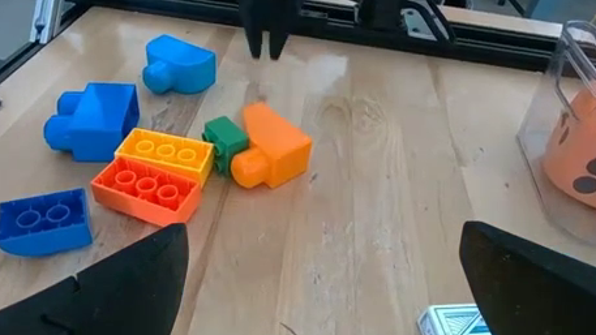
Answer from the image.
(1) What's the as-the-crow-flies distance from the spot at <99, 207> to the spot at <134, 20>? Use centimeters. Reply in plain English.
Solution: Going straight from the spot at <99, 207> to the spot at <134, 20> covers 30.6 centimeters.
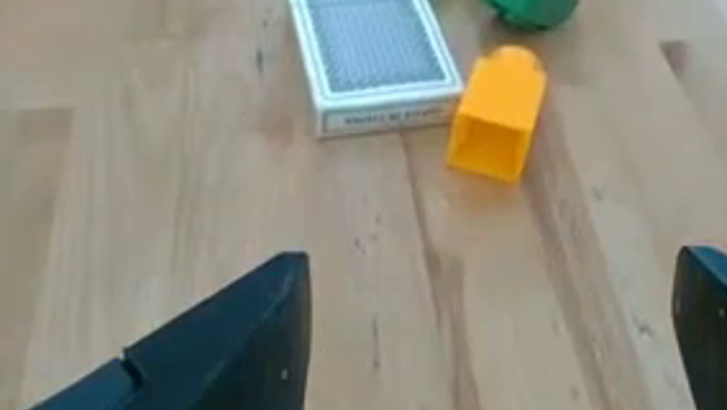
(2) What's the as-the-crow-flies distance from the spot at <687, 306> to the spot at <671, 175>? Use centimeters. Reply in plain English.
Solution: Going straight from the spot at <687, 306> to the spot at <671, 175> covers 27.0 centimeters.
